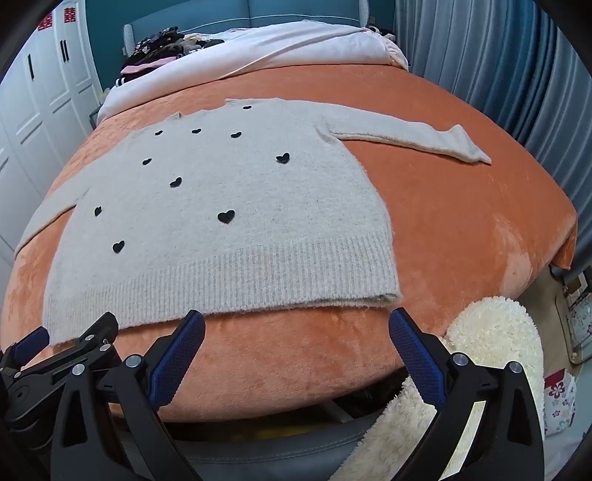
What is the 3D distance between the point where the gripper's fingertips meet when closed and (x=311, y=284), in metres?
0.08

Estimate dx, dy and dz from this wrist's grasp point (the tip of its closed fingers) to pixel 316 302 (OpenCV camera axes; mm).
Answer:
(17, 11, 69)

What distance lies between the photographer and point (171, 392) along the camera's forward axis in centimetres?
6.5

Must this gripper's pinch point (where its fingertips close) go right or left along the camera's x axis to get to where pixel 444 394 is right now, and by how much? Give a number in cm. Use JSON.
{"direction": "right", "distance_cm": 4.8}

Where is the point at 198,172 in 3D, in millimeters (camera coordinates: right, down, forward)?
(-148, -116, 312)

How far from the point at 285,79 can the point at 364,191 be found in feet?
2.25

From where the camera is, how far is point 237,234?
238 millimetres

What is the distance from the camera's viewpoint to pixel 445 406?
4.5 centimetres

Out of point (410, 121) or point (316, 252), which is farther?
point (410, 121)

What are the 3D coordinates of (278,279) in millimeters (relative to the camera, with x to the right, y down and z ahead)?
(-17, 28, 209)

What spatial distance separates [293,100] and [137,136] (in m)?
0.40

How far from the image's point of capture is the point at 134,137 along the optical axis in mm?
416

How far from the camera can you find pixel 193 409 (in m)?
0.15

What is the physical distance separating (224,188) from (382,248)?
207 mm

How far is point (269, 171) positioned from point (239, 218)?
90 millimetres

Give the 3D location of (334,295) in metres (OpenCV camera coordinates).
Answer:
(0.033, 0.040, 0.197)

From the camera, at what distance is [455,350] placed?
0.17 meters

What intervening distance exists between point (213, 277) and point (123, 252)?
14.1 centimetres

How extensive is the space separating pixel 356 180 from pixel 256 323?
0.21m

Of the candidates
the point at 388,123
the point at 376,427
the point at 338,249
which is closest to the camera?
the point at 376,427

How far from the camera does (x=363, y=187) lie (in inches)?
10.71

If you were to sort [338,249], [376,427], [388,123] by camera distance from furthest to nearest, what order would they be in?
[388,123] > [338,249] > [376,427]

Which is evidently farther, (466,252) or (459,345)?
(466,252)

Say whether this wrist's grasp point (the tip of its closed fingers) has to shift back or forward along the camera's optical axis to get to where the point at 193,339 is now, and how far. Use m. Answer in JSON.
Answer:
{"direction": "back", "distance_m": 0.035}

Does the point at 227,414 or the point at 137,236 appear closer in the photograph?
the point at 227,414

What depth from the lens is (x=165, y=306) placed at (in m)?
0.19

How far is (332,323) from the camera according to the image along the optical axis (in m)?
0.20
